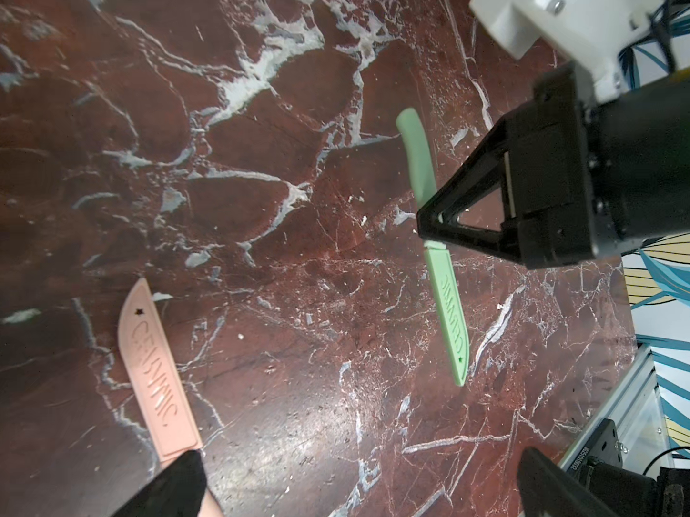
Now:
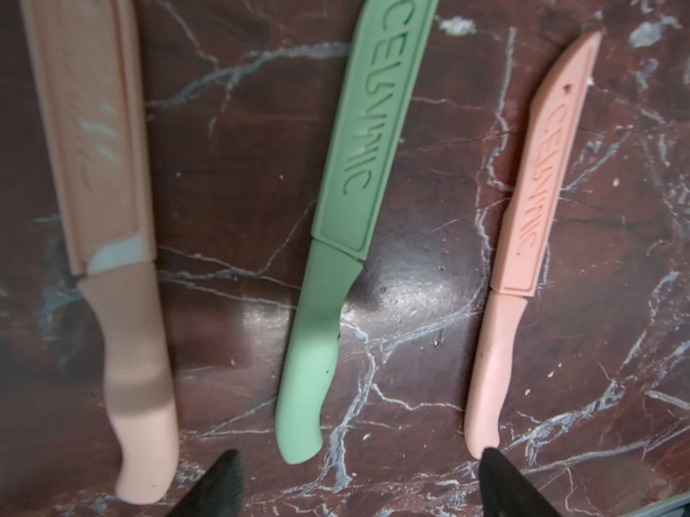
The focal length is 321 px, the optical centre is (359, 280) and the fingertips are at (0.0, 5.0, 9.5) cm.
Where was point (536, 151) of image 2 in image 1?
[133, 356]
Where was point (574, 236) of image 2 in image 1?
[228, 384]
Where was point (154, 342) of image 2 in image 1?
out of view
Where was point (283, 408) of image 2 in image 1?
out of view
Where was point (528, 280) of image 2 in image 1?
[190, 437]
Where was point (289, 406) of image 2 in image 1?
out of view
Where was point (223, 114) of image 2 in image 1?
out of view
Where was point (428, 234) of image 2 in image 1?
[68, 451]
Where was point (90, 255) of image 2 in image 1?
out of view
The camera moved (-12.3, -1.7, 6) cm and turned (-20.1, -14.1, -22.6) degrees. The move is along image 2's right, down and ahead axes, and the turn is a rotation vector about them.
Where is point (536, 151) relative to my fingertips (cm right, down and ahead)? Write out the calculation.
Match in image 1: (133, 356)
Lens distortion: small
With the camera's turn undone = (133, 356) rotated by (20.1, 14.1, 22.6) degrees = (242, 173)
Disparity in x = 242 - 536 = -294 px
Pixels from centre = 242 - 359 = -117 px
Depth = (focal length * move right - pixels from centre * move ahead) / disparity = (321 * (-12.3) - (-117) * 6) / (-294) = (-3948.3 - (-702)) / (-294) = -3246.3 / (-294) = 11.0 cm
Right of the camera ≈ 6.1 cm
Down from the camera ≈ -4.2 cm
Offset = (right, down, depth) - fingertips = (6.1, -4.2, 11.0) - (0.0, 5.0, 9.5) = (6.1, -9.2, 1.5) cm
Would closing now pinch that exact spot? no
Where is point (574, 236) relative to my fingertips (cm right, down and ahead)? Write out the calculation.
Match in image 1: (228, 384)
Lens distortion: small
With the camera's turn undone = (228, 384) rotated by (20.1, 14.1, 22.6) degrees = (309, 230)
Disparity in x = 309 - 574 = -265 px
Pixels from centre = 309 - 359 = -50 px
Depth = (focal length * move right - pixels from centre * move ahead) / disparity = (321 * (-12.3) - (-50) * 6) / (-265) = (-3948.3 - (-300)) / (-265) = -3648.3 / (-265) = 13.8 cm
Right of the camera = (x - centre x) * depth / focal length = (574 - 359) * 13.8 / 321 = 9.2 cm
Down from the camera = (y - centre y) * depth / focal length = (236 - 280) * 13.8 / 321 = -1.9 cm
Offset = (right, down, depth) - fingertips = (9.2, -1.9, 13.8) - (0.0, 5.0, 9.5) = (9.2, -6.9, 4.3) cm
Would closing now pinch that exact spot? no
